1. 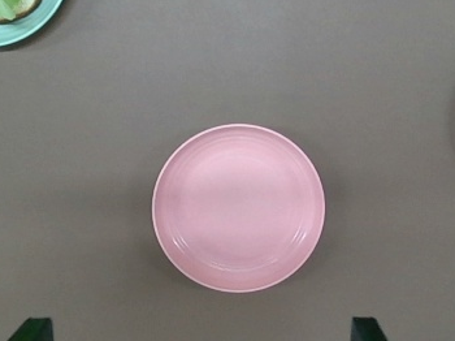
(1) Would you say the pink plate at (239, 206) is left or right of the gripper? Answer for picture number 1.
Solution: right
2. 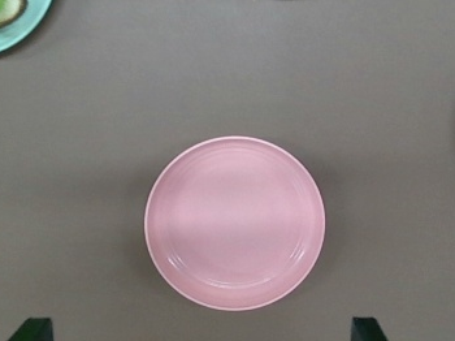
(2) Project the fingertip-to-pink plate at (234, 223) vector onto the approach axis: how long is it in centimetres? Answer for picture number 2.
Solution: 40.5 centimetres
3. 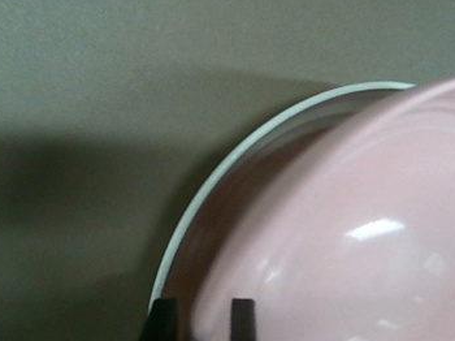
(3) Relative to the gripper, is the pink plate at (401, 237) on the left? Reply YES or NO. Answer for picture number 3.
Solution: NO
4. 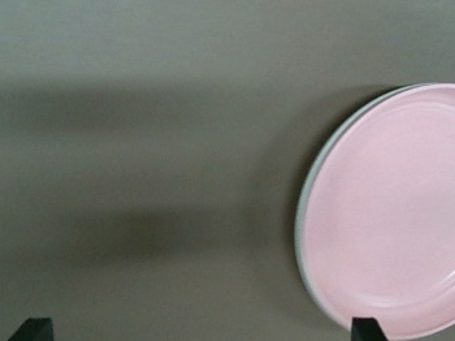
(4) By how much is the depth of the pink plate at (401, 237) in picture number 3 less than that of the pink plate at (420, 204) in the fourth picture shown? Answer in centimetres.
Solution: 19.1 centimetres
